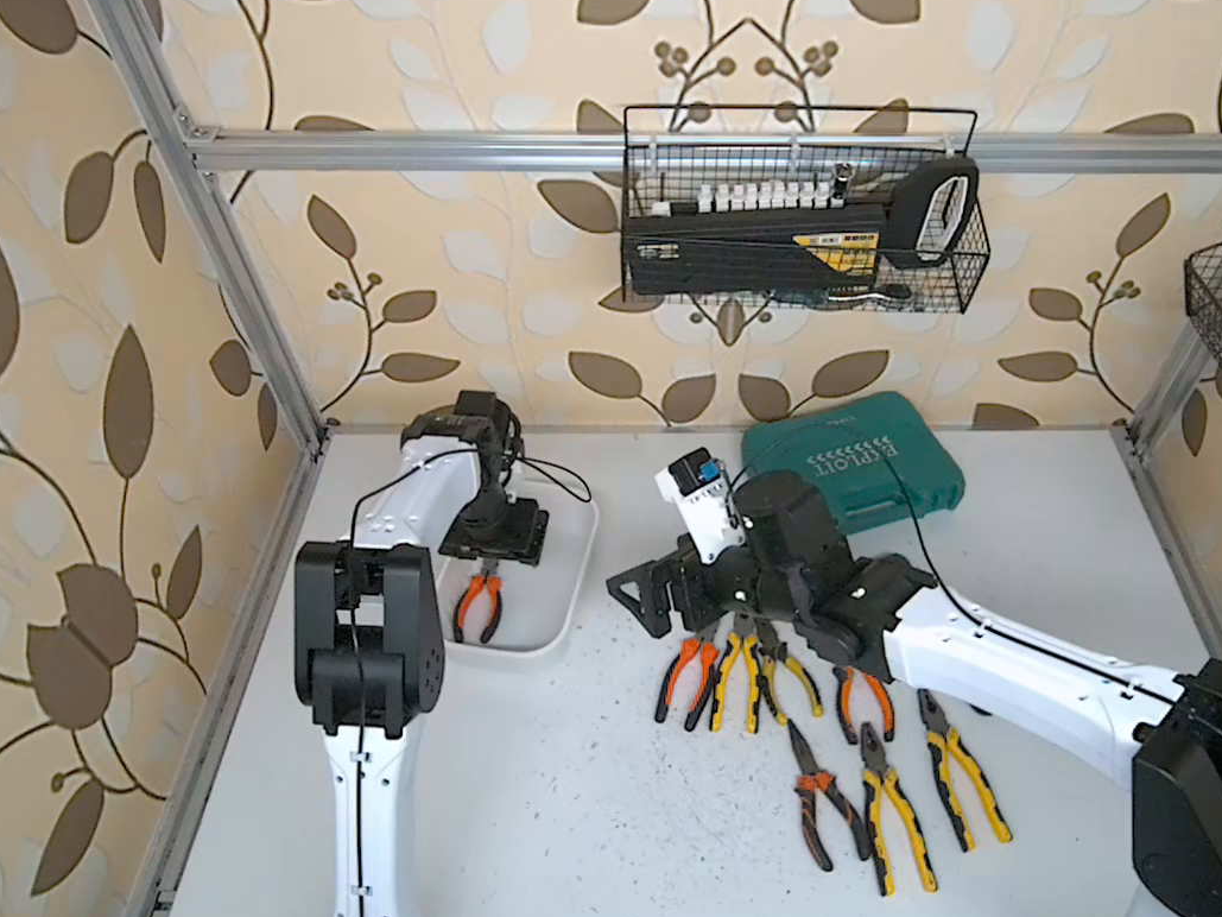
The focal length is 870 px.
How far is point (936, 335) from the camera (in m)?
1.14
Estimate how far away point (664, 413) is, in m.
1.25
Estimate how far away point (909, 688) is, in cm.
61.1
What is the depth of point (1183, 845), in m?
0.47
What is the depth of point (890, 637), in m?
0.60
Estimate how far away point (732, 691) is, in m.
0.98
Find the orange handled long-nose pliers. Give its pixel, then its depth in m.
(811, 782), 0.903 m
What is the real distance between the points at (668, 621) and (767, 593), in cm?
10.4
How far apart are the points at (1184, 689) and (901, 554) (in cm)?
59.7
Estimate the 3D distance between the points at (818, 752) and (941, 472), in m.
0.41
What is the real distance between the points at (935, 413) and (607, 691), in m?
0.61
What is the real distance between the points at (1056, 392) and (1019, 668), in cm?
79.0
